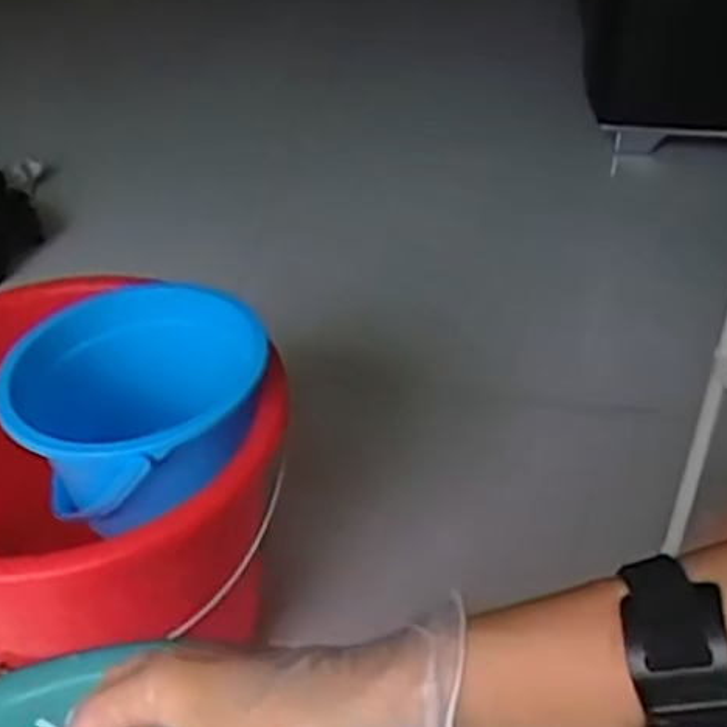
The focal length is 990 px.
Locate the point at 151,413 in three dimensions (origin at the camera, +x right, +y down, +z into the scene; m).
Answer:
(-0.177, 0.042, 0.835)

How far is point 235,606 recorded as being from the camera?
942mm

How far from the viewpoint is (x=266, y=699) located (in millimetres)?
359

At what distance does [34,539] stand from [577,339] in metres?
0.660

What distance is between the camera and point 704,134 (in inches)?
74.80

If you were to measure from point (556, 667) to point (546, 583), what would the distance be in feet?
3.748

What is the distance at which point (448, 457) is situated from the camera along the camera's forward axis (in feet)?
4.446

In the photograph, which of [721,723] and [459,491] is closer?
[721,723]

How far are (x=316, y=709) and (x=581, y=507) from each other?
3.556ft

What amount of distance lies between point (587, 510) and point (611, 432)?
0.493ft

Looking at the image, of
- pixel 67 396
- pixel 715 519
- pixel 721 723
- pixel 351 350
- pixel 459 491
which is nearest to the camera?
pixel 721 723

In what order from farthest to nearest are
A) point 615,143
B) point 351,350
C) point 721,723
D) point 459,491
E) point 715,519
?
point 615,143, point 459,491, point 351,350, point 715,519, point 721,723

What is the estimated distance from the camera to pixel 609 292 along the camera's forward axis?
3.886ft

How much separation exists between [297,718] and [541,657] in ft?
0.292

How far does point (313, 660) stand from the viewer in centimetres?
36.7

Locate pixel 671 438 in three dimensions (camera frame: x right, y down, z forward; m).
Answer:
(0.403, 0.099, 1.281)

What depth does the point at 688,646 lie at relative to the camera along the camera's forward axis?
0.340m

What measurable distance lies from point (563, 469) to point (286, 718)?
103.8 centimetres

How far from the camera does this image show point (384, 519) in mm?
1416

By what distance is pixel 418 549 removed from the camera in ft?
4.718

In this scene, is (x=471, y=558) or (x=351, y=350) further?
(x=471, y=558)

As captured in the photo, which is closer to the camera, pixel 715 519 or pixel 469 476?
pixel 715 519

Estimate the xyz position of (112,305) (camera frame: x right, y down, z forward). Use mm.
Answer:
(-218, -51, 867)
